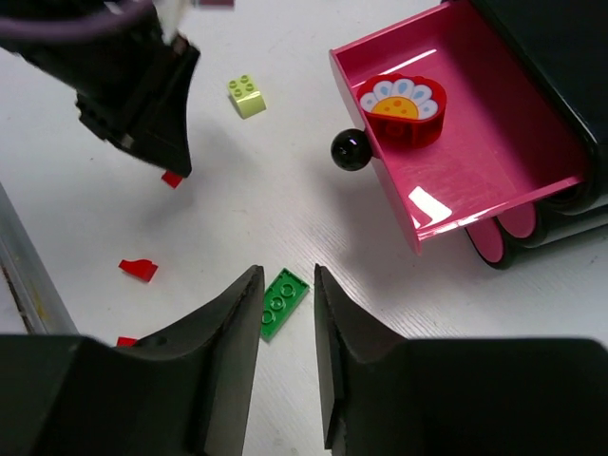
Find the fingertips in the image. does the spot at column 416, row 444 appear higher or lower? lower
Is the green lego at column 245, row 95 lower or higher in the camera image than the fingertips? higher
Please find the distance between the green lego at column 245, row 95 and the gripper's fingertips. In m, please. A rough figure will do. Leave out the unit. 0.36
